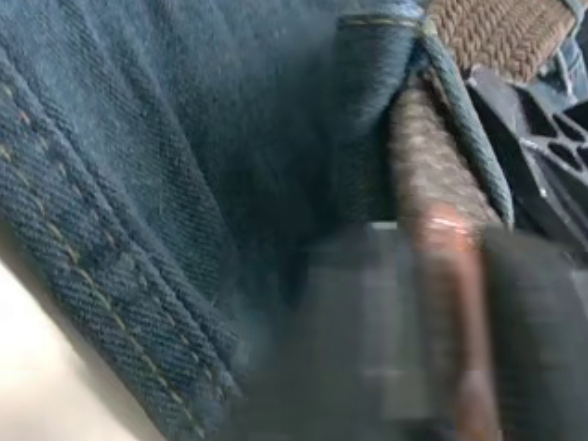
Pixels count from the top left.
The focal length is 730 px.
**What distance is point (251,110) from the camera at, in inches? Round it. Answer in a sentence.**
The range from the camera to point (251,110) is 6 in.

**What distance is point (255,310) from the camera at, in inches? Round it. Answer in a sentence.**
The range from the camera to point (255,310) is 6 in.

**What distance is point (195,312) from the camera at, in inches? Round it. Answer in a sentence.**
The range from the camera to point (195,312) is 5 in.

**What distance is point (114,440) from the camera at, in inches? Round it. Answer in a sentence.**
The range from the camera to point (114,440) is 5 in.

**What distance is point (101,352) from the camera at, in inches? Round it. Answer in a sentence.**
The range from the camera to point (101,352) is 5 in.

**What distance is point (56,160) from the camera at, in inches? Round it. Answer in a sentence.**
The range from the camera to point (56,160) is 4 in.

